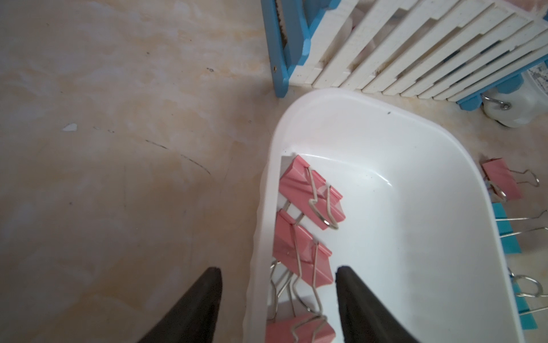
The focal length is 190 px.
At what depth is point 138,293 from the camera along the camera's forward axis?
110 millimetres

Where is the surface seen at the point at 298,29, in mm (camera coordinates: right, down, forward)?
(15, -89, 132)

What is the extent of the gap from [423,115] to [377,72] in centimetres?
10.4

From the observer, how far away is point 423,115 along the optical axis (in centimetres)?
24.5

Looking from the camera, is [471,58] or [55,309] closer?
[55,309]

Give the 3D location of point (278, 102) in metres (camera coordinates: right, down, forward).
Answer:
(0.002, -0.057, 0.175)

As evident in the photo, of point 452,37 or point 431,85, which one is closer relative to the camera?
point 452,37

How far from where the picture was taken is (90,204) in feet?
0.37

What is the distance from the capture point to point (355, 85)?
20.1cm

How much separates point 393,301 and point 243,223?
140 mm

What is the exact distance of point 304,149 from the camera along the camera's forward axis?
166 millimetres

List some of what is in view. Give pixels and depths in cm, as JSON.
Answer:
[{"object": "pink folding binder clip", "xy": [303, 252], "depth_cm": 13.1}]

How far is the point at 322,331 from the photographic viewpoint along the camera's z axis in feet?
0.40

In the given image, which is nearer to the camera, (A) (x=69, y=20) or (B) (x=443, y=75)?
(A) (x=69, y=20)

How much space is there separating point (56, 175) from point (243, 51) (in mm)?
158

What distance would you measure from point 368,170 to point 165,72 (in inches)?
7.58

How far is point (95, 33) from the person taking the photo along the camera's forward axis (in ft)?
0.45

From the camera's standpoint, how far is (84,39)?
135mm
